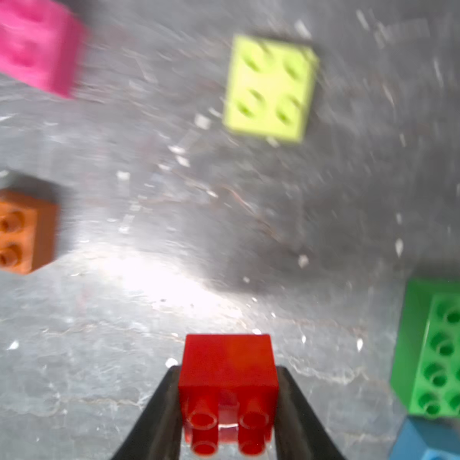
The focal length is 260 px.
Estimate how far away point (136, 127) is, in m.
0.130
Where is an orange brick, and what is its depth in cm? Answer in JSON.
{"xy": [9, 221], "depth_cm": 12.3}
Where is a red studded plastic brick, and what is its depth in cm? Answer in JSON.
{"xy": [228, 380], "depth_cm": 7.9}
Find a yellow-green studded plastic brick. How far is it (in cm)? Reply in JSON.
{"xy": [272, 68], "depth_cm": 10.4}
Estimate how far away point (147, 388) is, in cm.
16.2
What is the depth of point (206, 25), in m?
0.119
